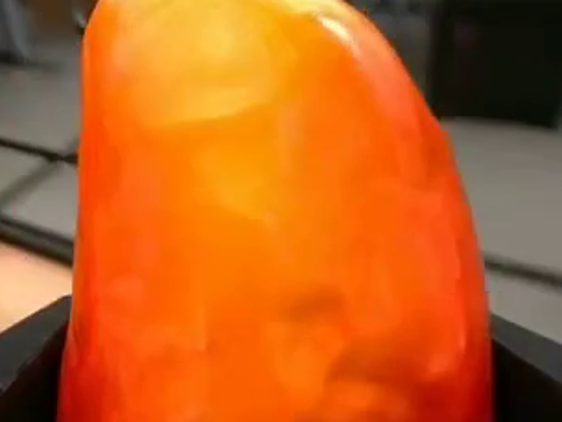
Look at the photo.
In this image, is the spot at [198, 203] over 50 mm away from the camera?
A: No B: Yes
B: Yes

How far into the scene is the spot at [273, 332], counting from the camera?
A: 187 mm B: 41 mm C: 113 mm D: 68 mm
D: 68 mm

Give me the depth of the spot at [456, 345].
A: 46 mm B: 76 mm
B: 76 mm

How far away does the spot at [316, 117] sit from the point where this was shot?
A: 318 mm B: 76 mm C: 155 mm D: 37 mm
B: 76 mm

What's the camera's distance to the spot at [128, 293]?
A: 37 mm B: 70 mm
B: 70 mm

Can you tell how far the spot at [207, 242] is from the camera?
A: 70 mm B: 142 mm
A: 70 mm

